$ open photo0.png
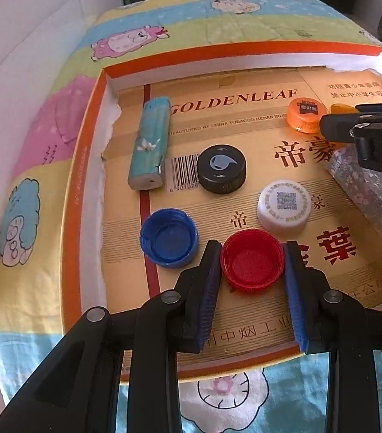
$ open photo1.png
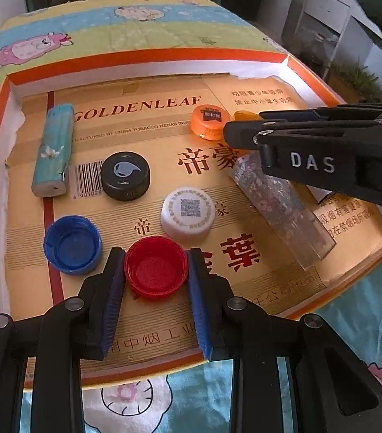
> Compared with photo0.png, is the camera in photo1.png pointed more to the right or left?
right
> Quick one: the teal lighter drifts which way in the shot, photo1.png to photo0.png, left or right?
right
